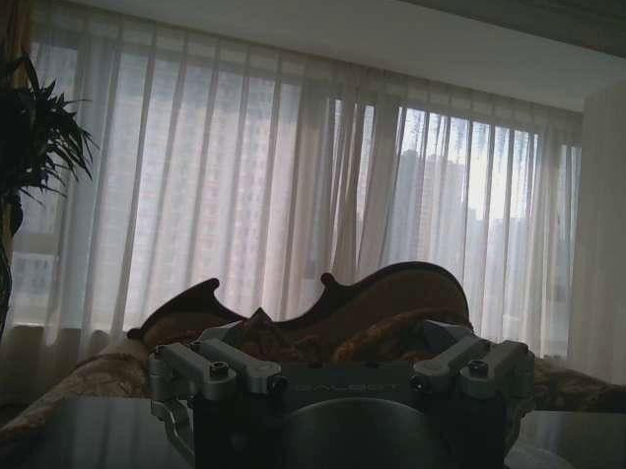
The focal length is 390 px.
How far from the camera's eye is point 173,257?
7.852 ft

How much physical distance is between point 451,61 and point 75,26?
2253mm

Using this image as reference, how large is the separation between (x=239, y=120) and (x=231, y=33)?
1.644 ft

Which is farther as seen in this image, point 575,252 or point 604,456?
point 575,252

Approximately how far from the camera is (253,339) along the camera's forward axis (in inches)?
61.06

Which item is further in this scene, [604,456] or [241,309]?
[241,309]

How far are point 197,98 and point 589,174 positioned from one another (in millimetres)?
2495

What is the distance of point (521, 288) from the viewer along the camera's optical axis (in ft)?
9.624

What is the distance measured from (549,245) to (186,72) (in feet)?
9.565

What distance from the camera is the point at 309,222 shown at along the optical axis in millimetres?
2584

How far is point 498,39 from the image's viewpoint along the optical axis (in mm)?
1995

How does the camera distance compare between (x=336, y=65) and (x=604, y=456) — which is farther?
(x=336, y=65)

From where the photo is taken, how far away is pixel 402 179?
9.050 ft

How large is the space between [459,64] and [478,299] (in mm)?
1620

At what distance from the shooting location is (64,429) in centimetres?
49.8

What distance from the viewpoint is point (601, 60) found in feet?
6.784

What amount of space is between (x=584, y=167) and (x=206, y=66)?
2475 mm

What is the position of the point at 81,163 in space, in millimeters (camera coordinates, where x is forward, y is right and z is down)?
(1838, -1096, -338)

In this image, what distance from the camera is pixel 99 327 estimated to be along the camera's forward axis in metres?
2.287

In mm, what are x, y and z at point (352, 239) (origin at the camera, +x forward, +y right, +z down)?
(2618, 265, 36)

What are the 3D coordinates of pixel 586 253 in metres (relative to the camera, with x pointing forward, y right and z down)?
(2.349, 1.669, 0.118)
